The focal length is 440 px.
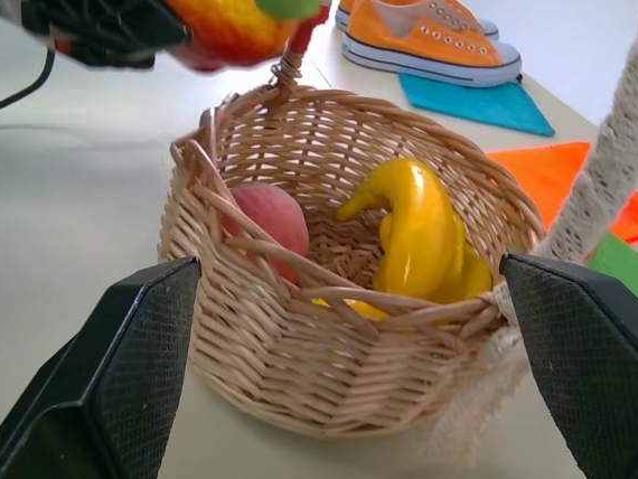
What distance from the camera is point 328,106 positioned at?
28.3 centimetres

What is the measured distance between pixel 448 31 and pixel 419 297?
1.849ft

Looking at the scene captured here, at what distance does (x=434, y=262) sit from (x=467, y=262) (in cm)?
3.3

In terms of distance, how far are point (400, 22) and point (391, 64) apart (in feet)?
0.218

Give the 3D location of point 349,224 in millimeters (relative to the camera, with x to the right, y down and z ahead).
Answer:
(23, -11, 326)

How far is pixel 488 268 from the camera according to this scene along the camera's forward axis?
25.7 centimetres

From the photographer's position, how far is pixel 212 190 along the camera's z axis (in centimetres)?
17.3

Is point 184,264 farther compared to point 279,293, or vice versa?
point 279,293

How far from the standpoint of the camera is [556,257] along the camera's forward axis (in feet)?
0.492

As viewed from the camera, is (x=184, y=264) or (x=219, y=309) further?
(x=219, y=309)

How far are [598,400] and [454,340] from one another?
93mm

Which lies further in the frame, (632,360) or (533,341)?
(533,341)

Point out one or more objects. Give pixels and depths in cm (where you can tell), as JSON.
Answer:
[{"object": "yellow banana", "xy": [414, 234], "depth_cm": 23.7}, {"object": "pinkish peach", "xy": [269, 223]}]

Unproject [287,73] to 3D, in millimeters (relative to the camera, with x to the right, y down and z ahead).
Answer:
(-18, -96, 257)

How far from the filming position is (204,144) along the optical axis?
20.9 cm

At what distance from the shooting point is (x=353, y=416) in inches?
7.51

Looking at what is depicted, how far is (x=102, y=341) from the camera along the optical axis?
6.2 cm

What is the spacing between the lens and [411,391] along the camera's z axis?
184mm
